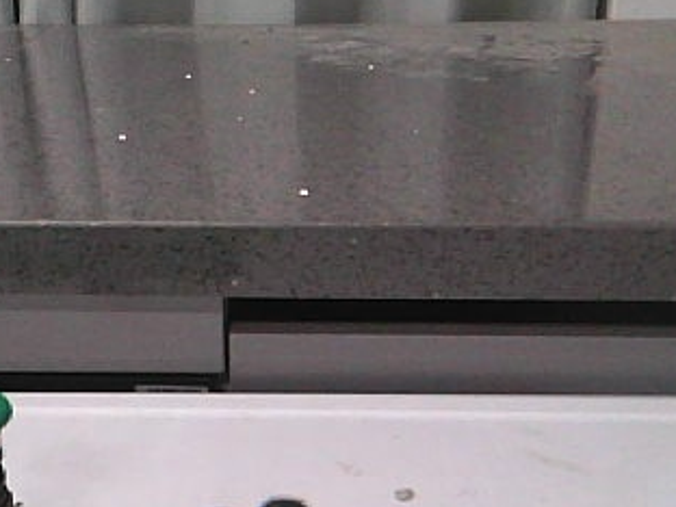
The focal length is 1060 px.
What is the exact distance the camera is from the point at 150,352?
555mm

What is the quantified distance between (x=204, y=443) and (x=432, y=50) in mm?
506

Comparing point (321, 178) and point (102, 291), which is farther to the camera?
point (321, 178)

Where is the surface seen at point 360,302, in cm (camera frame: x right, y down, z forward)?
(1.2, 2.5, 55.1)

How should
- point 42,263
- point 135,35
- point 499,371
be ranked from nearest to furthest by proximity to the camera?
1. point 42,263
2. point 499,371
3. point 135,35

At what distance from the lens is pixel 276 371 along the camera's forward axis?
0.56m

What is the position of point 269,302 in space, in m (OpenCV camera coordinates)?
(-0.035, 0.025, 0.549)

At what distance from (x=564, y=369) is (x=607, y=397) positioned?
0.03m

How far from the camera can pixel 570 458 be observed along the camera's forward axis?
0.51m

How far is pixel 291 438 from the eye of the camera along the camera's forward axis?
1.690 feet

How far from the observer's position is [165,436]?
0.51 m

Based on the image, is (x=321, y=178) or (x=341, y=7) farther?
(x=341, y=7)

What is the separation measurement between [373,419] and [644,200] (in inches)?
6.92

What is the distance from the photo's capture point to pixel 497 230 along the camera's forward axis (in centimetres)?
52.0

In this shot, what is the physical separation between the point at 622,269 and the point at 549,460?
99 mm

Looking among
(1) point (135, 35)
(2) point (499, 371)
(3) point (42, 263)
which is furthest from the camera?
(1) point (135, 35)

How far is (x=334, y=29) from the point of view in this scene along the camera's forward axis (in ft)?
3.27

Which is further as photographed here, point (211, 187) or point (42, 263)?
point (211, 187)

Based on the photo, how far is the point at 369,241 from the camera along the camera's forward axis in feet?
1.70

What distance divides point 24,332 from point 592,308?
11.51 inches

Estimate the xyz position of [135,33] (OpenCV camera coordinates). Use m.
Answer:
(-0.183, -0.198, 0.959)

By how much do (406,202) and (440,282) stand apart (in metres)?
0.05

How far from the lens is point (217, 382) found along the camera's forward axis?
0.56 m
